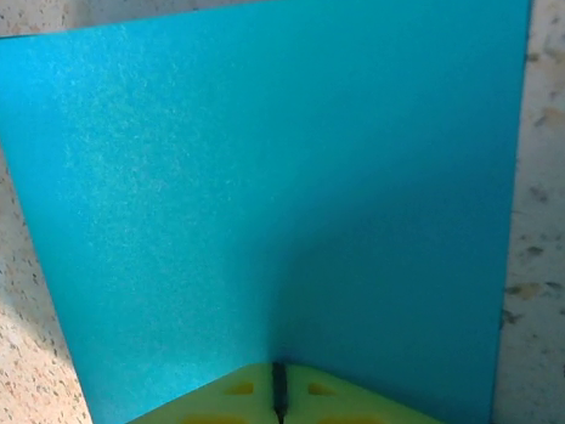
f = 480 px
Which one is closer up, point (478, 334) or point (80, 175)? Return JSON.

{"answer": "point (478, 334)"}

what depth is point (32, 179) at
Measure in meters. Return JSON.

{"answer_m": 0.108}

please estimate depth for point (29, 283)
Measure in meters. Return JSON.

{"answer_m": 0.150}

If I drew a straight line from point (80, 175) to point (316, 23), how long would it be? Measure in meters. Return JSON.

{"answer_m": 0.061}

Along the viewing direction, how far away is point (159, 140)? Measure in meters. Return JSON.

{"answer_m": 0.085}

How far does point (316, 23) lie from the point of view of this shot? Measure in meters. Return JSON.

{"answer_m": 0.065}

